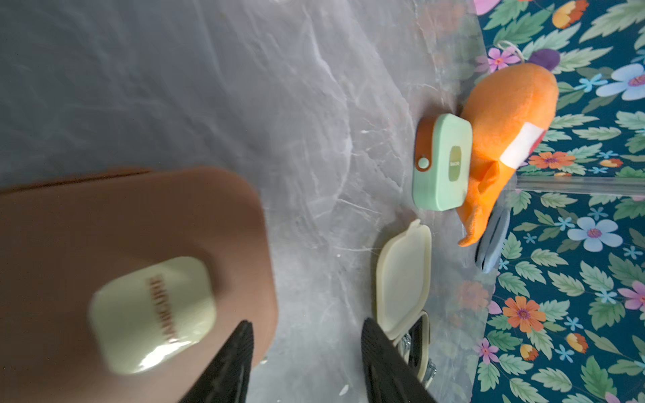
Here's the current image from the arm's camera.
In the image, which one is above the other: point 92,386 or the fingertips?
In the image, the fingertips are above point 92,386.
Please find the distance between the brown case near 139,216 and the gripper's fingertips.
Estimated at 0.080 m.
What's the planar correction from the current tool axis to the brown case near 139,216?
Go 0.066 m to the left and 0.045 m up.
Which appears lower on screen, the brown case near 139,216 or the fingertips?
In the shot, the fingertips appear lower than the brown case near 139,216.
